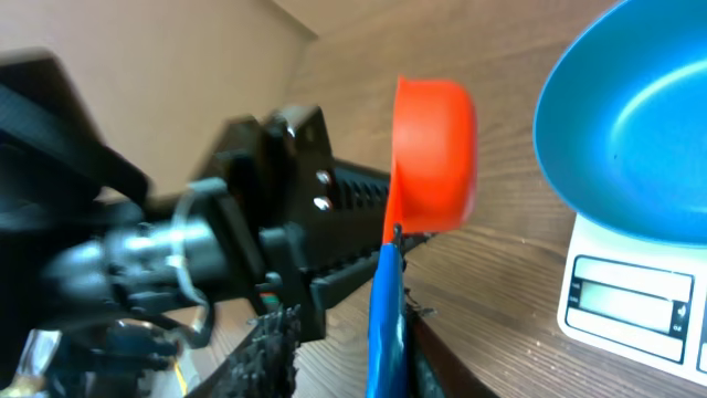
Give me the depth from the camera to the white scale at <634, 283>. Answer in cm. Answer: 24.4 centimetres
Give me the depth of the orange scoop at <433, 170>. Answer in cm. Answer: 12.3 centimetres
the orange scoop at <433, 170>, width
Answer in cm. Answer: 2.9 centimetres
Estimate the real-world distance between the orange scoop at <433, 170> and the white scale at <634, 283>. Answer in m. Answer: 0.217 metres
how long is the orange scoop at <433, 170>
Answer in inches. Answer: 2.2 inches
